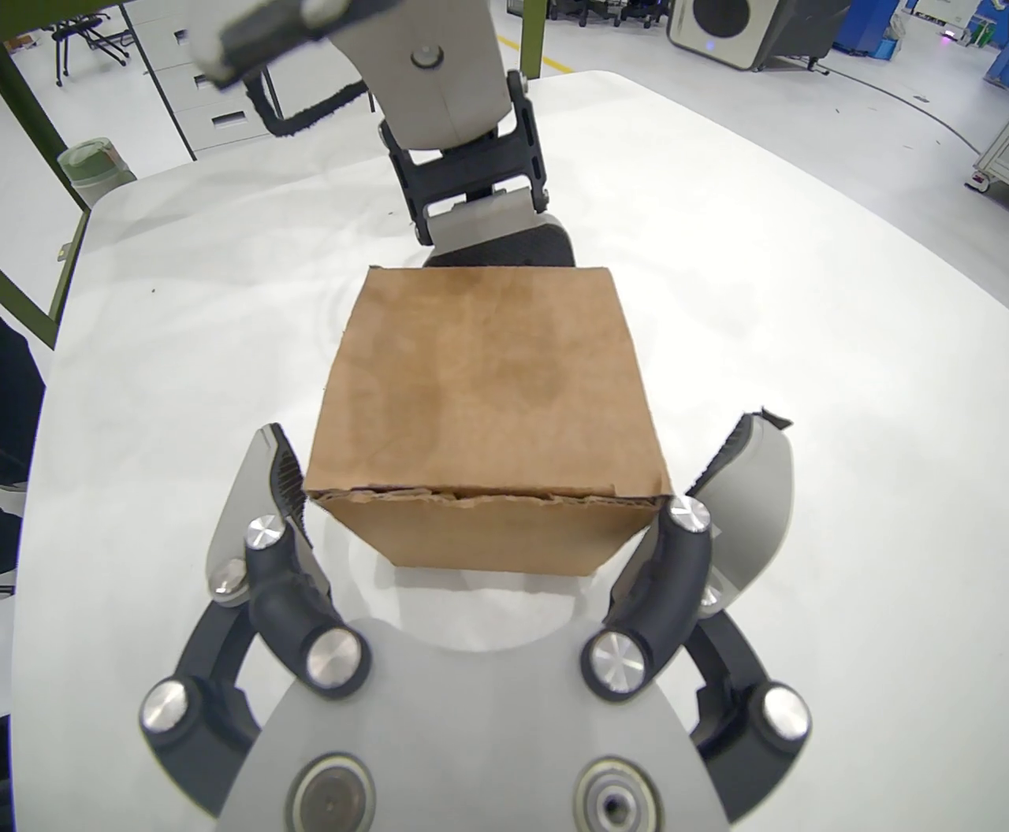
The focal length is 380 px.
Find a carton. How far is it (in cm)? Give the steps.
Pixel: (481, 380)
Edge pixels: (318, 418), (653, 422)
Apparent size = √((653 − 318)² + (422 − 418)²) = 335 px
Physical size ≈ 7.8 cm
Depth = focal length × physical size / apparent size = 380 × 7.8 / 335 = 8.8 cm
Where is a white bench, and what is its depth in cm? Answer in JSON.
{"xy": [789, 276], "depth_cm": 23.3}
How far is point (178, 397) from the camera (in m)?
0.20
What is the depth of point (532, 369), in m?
0.10
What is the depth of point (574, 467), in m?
0.08
